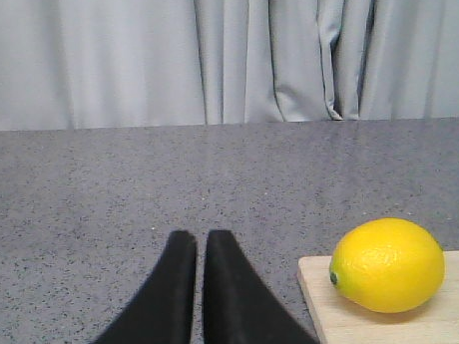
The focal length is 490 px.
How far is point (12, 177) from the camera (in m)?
0.588
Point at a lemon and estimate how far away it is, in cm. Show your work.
Pixel: (386, 264)
Endpoints: (330, 265), (444, 265)
Apparent size = 444 - 330 = 114 px
Real size ≈ 8.0 cm
Depth = focal length × real size / apparent size = 490 × 8.0 / 114 = 34.4 cm
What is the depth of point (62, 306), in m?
0.400
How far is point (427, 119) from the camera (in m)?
0.753
